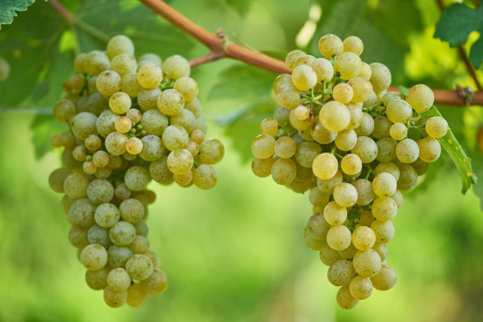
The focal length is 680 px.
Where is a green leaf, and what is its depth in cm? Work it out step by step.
Location: (456, 153)
Edge pixels: (431, 107), (471, 183)
Size in pixels = sqrt((471 - 431)**2 + (183 - 107)**2) = 86 px
Physical size ~ 4.8 cm
Depth = focal length * physical size / size in pixels = 680 * 4.8 / 86 = 38.0 cm
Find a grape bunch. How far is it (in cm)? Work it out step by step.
Location: (348, 158)
Edge pixels: (334, 36), (363, 299)
Size in pixels = sqrt((363 - 334)**2 + (299 - 36)**2) = 265 px
Physical size ~ 14.1 cm
Depth = focal length * physical size / size in pixels = 680 * 14.1 / 265 = 36.2 cm
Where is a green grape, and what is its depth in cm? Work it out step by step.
Location: (334, 116)
Edge pixels: (322, 106), (346, 126)
Size in pixels = sqrt((346 - 322)**2 + (126 - 106)**2) = 31 px
Physical size ~ 1.5 cm
Depth = focal length * physical size / size in pixels = 680 * 1.5 / 31 = 32.9 cm
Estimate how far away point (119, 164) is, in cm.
39.8
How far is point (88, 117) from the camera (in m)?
0.401
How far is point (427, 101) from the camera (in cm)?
36.2
